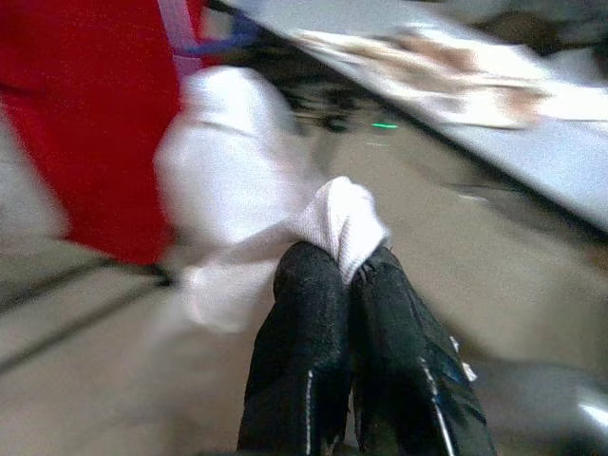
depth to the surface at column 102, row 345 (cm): 84.3
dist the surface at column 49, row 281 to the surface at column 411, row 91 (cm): 89.8
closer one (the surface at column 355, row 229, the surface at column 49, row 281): surface at column 355, row 229
